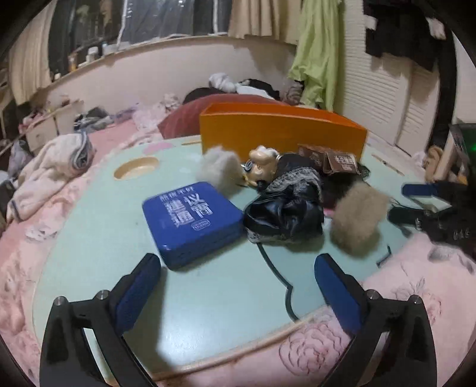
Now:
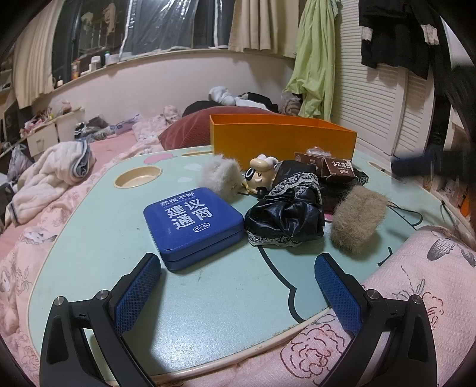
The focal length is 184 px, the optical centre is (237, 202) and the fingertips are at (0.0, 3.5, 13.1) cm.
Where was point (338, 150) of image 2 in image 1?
[341, 143]
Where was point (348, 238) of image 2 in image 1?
[348, 237]
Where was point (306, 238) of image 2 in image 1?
[306, 235]
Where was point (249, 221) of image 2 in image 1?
[248, 218]
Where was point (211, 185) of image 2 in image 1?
[210, 178]
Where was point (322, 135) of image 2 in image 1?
[325, 127]
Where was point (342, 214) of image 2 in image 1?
[342, 211]
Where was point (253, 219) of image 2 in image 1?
[252, 216]
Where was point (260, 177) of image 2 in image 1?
[260, 170]
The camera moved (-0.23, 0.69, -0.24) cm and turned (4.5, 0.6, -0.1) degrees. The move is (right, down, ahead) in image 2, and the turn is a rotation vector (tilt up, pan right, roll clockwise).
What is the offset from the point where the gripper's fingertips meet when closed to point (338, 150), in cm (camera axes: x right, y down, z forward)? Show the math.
Same point in image 1: (341, 143)
Lens distortion: too large to triangulate
Estimated depth ≈ 25.5 cm
Right of the camera ≈ 16.1 cm
Down from the camera ≈ -8.3 cm
Offset = (right, down, depth) − fingertips = (16.1, -8.3, 25.5) − (0.0, 3.5, 13.1) = (16.1, -11.8, 12.4) cm
Would the fingertips close on that exact spot? no
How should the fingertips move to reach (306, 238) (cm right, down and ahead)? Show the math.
Same point in image 1: (306, 235)
Lens distortion: small
Without the rotation = (306, 235) rotated by (-4.5, -0.6, 0.1) degrees = (305, 250)
Disparity in y = 250 − 238 = 12 px
Pixels from centre = 250 − 202 = 48 px
Depth = (focal length × move down − pixels from centre × move ahead) / disparity = (184 × 0.69 − 48 × (-0.24)) / 12 = (126.96 − (-11.52)) / 12 = 138.48 / 12 = 11.5 cm
Right of the camera ≈ 4.6 cm
Down from the camera ≈ 2.4 cm
Offset = (right, down, depth) − fingertips = (4.6, 2.4, 11.5) − (0.0, 3.5, 13.1) = (4.6, -1.1, -1.6) cm
Would the fingertips close on that exact spot? maybe
